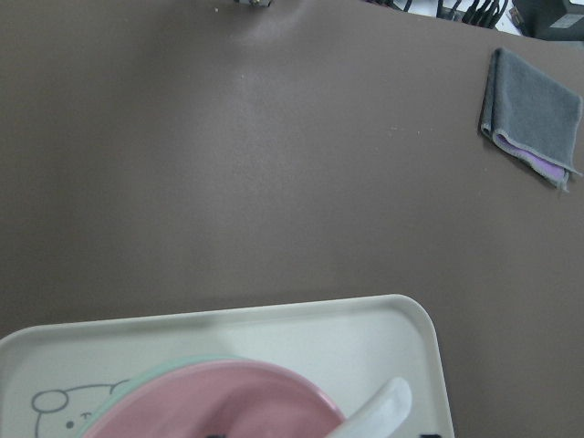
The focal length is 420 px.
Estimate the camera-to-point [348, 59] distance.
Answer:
39.6 centimeters
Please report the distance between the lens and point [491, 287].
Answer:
38.7 centimeters
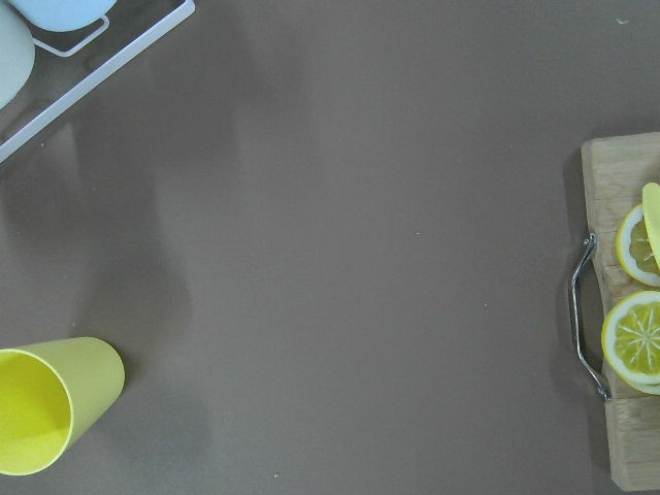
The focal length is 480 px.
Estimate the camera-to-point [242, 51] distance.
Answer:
34.6 centimeters
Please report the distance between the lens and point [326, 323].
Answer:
34.8 centimeters
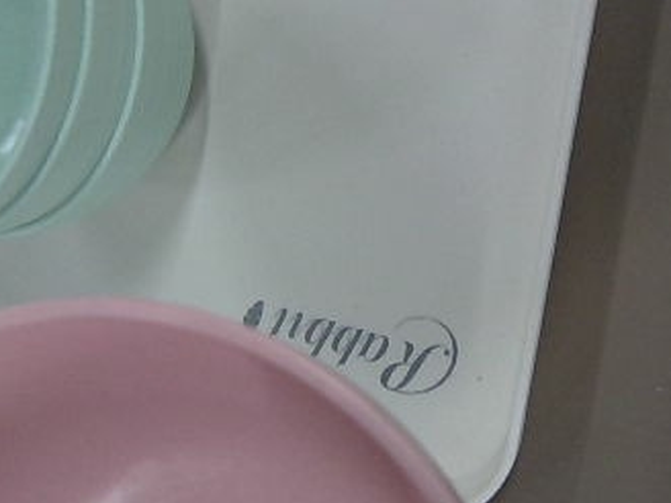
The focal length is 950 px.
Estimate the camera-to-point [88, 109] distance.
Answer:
29.3 centimeters
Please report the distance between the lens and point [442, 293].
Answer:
31.3 centimeters
